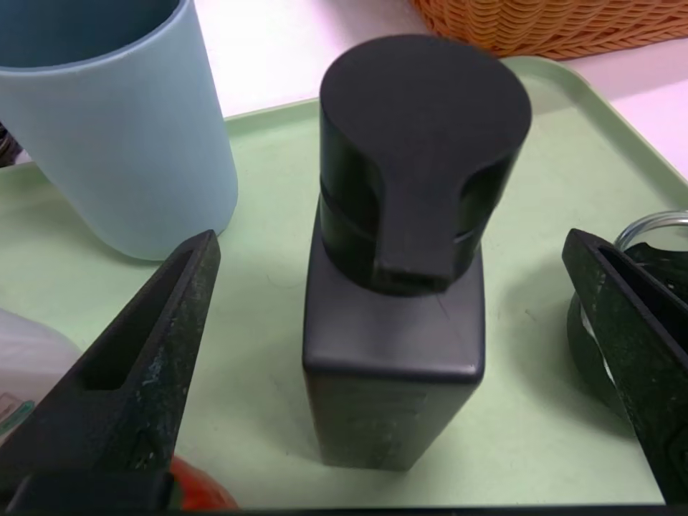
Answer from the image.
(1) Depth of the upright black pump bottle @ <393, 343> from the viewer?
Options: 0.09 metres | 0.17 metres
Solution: 0.09 metres
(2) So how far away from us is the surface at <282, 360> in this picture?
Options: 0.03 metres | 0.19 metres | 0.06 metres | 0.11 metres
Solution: 0.19 metres
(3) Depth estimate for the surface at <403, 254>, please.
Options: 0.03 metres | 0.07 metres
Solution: 0.07 metres
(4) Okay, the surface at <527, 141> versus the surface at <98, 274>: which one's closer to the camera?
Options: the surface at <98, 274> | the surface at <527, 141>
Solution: the surface at <98, 274>
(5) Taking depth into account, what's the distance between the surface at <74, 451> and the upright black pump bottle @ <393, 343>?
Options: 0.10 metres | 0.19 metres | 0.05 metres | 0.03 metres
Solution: 0.05 metres
